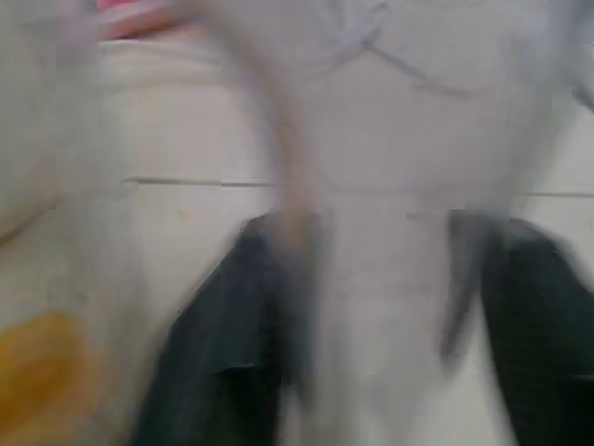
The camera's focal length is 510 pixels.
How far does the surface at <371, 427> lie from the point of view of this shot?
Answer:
About 14.8cm.
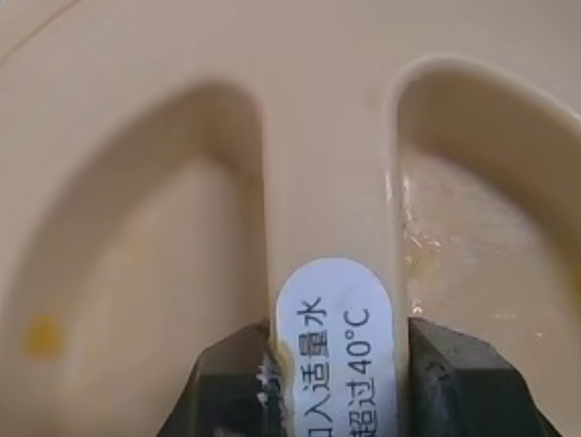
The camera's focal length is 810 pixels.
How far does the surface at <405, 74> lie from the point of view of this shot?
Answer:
About 10.5cm.
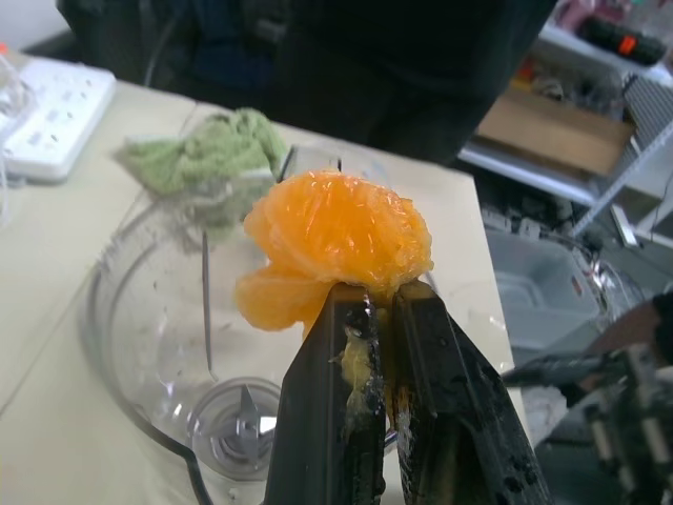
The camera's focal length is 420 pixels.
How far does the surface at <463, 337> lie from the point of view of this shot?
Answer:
About 7.3cm.
